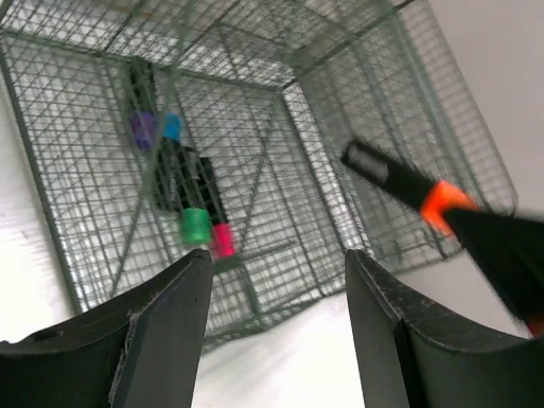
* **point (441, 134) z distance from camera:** 0.649 m
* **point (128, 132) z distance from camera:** 0.411 m
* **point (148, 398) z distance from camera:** 0.086 m
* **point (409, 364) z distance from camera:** 0.067 m
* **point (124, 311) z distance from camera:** 0.089 m
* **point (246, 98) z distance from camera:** 0.586 m
